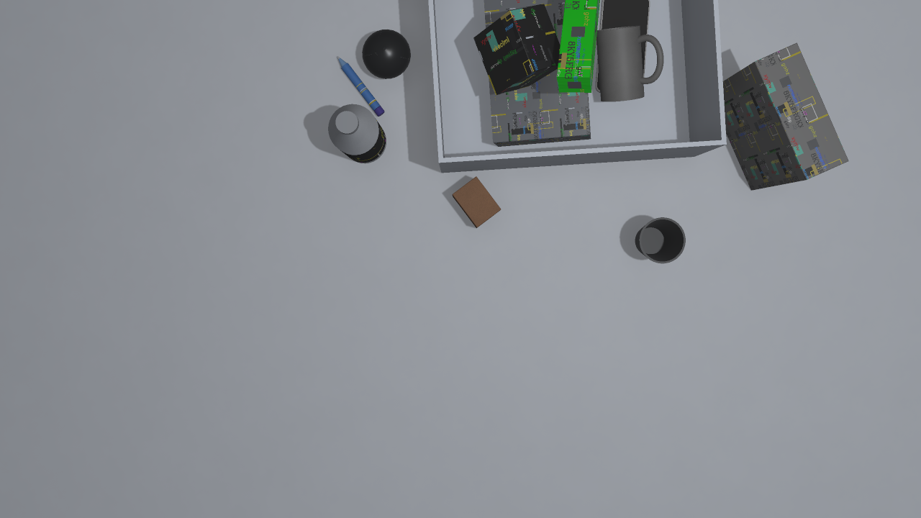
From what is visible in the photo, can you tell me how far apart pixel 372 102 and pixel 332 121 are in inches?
6.50

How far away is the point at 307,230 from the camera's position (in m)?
1.396

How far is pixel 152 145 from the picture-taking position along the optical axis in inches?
54.89

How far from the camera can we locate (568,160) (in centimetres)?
132.2

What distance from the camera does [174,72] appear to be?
139.3 cm

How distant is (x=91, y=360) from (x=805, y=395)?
3.720ft

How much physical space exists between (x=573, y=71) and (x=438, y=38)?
0.290 metres

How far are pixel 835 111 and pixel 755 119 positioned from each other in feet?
0.749

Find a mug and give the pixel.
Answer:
(624, 63)

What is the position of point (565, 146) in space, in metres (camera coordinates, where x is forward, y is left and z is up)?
(1.391, -0.166, 0.177)

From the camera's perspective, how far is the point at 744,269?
4.583ft

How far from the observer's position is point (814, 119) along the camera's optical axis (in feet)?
3.836

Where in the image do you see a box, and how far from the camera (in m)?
(519, 48), 1.214 m

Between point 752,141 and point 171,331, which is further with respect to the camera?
point 171,331

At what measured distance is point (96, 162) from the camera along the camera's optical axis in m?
1.395

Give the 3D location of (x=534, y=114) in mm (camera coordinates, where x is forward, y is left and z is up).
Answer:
(1320, -110, 216)

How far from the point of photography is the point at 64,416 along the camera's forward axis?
55.15 inches

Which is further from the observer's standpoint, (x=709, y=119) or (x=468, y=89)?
(x=468, y=89)
